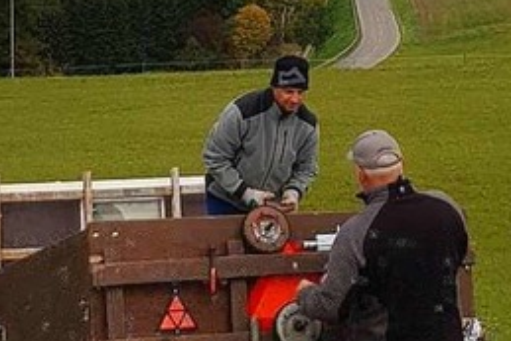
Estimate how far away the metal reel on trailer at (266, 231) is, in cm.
841.4
